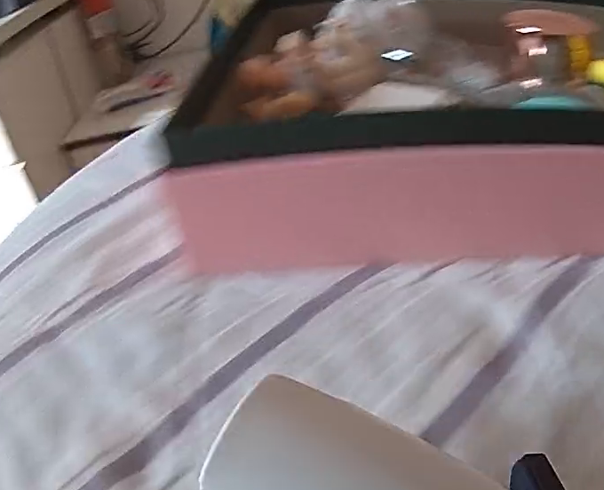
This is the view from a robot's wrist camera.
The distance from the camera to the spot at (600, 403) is 13.3 cm.
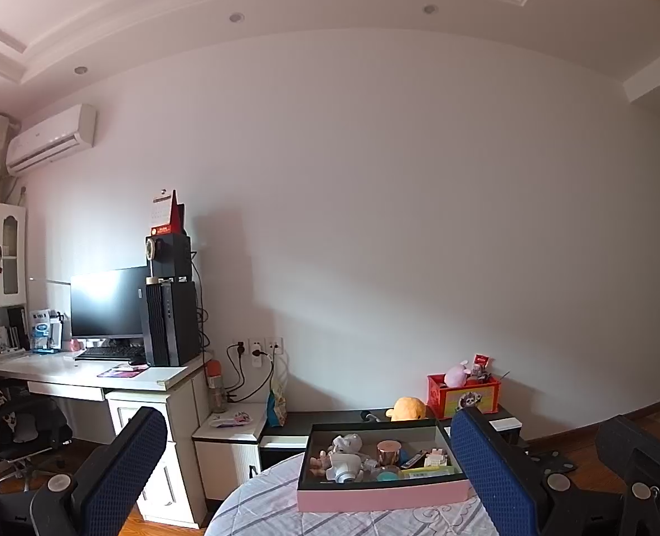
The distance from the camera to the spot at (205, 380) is 147.7 cm.
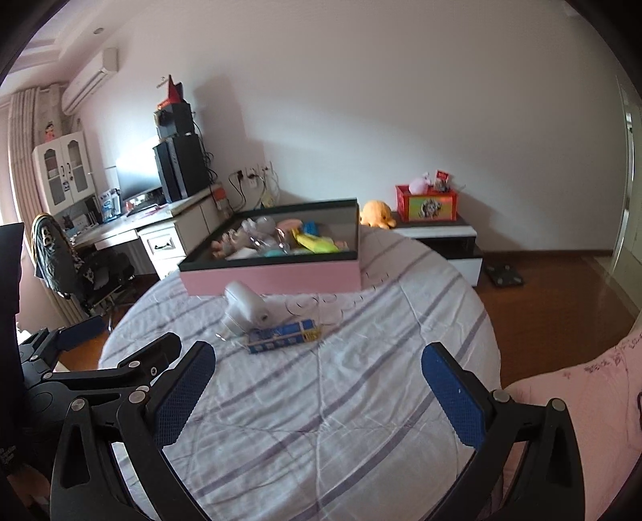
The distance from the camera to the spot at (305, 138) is 126.2 cm.
